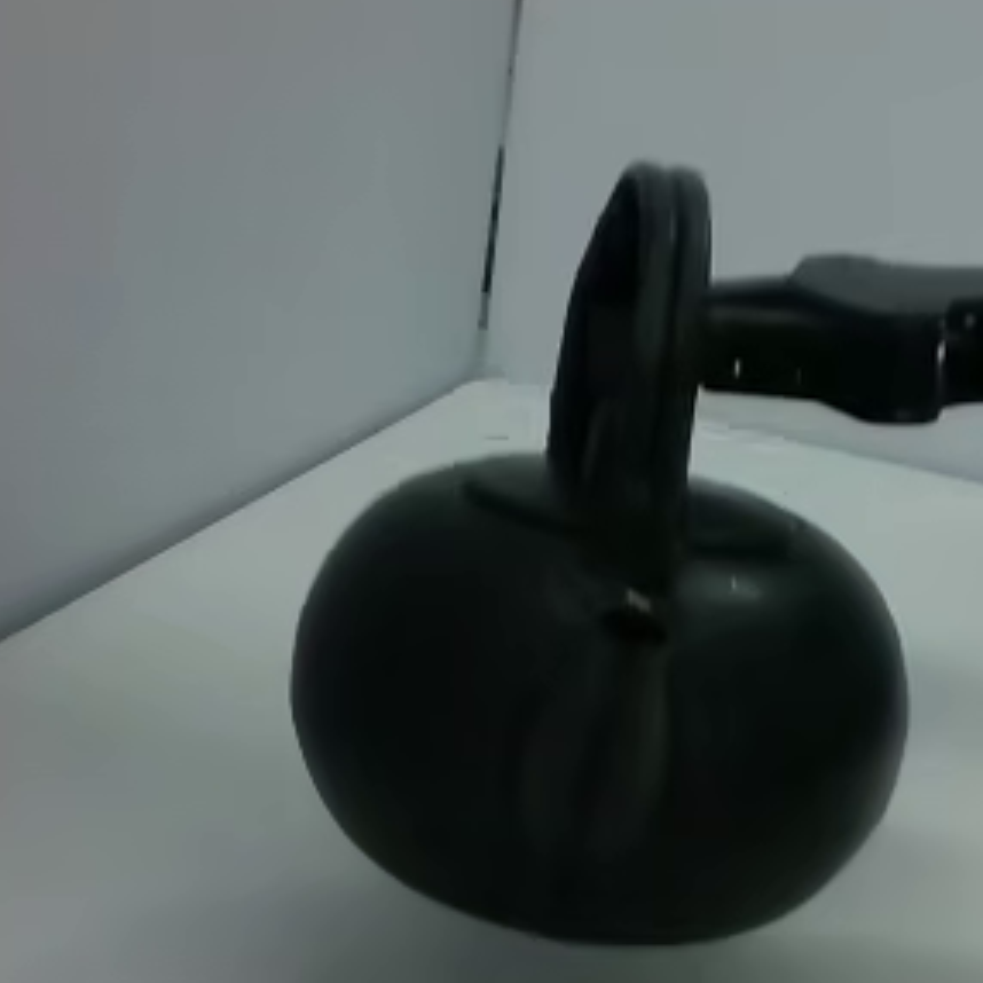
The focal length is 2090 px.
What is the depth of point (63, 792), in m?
0.546
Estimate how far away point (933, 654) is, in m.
0.675
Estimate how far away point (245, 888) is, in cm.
51.3
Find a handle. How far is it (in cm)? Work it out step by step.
Position in the image: (634, 341)
Edge pixels: (608, 554), (649, 165)
Span in pixels = √((649 − 608)² + (554 − 165)²) = 391 px
Actual span ≈ 7.3 cm
Depth = focal length × actual span ÷ span in pixels = 2090 × 7.3 ÷ 391 = 39.0 cm
